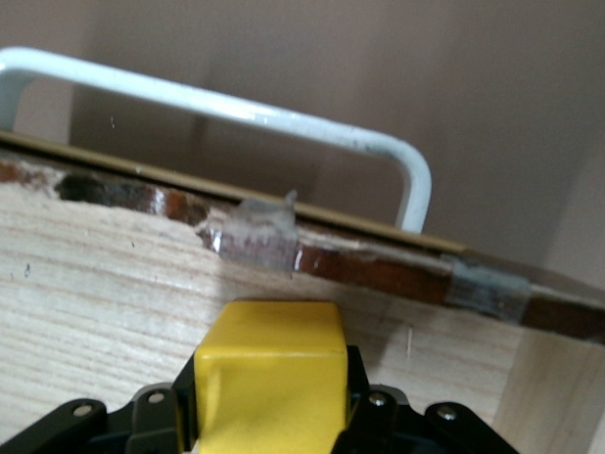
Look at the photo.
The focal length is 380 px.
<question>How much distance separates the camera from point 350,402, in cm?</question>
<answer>12.5cm.</answer>
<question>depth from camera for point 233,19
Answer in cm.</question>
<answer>25.5cm.</answer>
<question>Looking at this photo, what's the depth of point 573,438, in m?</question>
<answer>0.127m.</answer>
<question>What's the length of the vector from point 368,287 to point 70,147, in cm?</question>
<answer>27.1cm.</answer>
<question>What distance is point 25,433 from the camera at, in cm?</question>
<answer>9.9cm.</answer>
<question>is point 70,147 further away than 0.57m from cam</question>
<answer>No.</answer>
